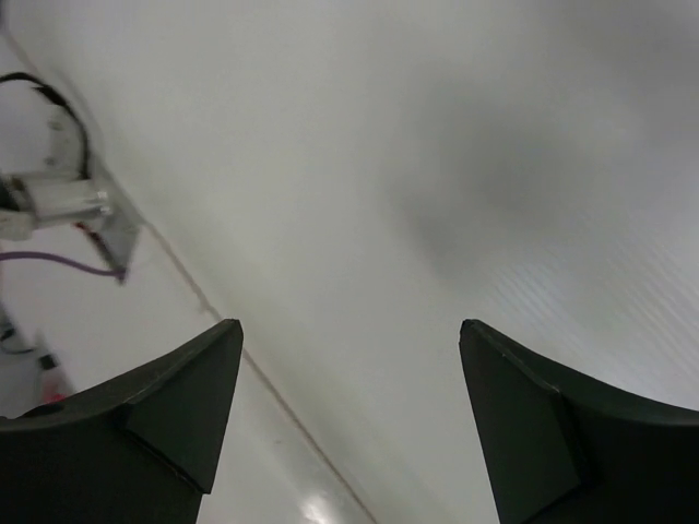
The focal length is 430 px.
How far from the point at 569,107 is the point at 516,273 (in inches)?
3.85

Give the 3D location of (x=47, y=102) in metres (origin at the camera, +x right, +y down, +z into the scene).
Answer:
(-0.390, -0.208, 0.535)

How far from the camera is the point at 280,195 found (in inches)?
14.18

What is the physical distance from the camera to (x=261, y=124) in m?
0.35

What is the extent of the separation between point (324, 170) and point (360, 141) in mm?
40

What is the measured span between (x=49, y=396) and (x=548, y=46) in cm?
105.5

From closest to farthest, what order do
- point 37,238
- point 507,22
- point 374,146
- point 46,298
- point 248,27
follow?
point 507,22
point 374,146
point 248,27
point 37,238
point 46,298

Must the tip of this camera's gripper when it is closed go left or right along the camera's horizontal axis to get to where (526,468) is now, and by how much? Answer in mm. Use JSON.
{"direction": "right", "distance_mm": 40}

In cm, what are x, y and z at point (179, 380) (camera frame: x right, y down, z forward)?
(-4.0, 2.6, 9.7)

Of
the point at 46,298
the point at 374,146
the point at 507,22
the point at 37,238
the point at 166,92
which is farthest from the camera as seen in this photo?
the point at 46,298

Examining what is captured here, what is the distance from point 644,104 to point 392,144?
14.2cm

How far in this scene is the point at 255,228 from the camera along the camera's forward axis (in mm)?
390

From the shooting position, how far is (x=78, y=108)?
0.51 meters

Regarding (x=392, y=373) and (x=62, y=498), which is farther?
(x=392, y=373)

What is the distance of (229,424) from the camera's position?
511 millimetres

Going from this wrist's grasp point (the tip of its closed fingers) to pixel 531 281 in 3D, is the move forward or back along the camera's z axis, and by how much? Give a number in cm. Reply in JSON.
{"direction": "forward", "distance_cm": 11.2}

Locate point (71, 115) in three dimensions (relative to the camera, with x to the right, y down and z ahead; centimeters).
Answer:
(-33.2, -17.7, 49.3)

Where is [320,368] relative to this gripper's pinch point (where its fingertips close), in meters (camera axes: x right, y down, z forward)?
(-0.031, 0.071, 0.246)

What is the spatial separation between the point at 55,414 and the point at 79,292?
2.319 feet

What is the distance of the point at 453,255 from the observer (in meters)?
0.29

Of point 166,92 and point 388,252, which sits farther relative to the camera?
point 166,92

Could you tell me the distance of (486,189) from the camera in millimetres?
260

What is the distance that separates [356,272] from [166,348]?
34.0cm

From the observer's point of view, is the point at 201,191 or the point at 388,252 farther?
the point at 201,191

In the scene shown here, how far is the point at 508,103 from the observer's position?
0.784 feet

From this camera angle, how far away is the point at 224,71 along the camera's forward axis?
0.35m

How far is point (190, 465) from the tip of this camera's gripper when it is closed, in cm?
6.5
